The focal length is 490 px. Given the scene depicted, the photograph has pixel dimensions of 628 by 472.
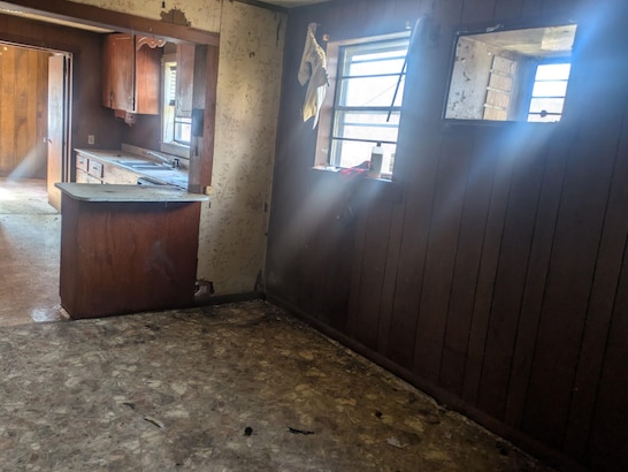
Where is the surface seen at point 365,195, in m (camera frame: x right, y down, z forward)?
(0.32, -0.26, 3.07)

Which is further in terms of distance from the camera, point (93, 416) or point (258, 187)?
point (258, 187)

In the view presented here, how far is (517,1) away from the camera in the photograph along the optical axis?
2306 millimetres

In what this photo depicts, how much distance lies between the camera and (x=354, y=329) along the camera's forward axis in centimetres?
322

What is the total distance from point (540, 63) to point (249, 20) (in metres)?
1.99

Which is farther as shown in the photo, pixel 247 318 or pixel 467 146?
pixel 247 318

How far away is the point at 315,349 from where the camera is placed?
10.5ft

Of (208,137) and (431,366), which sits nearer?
(431,366)

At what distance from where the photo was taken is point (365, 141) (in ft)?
10.7

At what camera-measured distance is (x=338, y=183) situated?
3.28 metres

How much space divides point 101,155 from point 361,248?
13.2ft

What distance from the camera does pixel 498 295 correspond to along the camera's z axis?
2.44 meters

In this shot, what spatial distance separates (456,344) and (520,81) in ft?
4.68

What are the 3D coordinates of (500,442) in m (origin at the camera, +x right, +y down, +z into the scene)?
(0.89, 0.98, 2.41)

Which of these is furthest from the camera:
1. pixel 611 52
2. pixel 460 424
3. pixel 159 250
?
pixel 159 250

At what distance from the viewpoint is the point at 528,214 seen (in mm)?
2298

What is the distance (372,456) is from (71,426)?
1.32m

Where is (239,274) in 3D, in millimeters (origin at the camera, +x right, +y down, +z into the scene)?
(-599, 309, 3918)

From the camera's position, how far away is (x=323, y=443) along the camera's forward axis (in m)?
2.23

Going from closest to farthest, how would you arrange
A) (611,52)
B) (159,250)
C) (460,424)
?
(611,52) → (460,424) → (159,250)

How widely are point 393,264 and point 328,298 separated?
0.67m

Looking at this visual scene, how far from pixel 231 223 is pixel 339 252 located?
3.16ft

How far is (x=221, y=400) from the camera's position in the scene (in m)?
2.48
